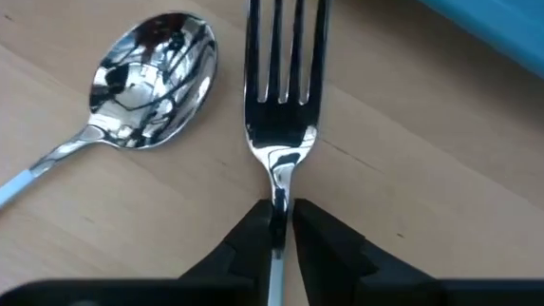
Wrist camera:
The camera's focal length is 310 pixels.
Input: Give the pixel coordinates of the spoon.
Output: column 151, row 73
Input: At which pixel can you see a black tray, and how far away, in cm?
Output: Not in this picture
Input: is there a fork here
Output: Yep
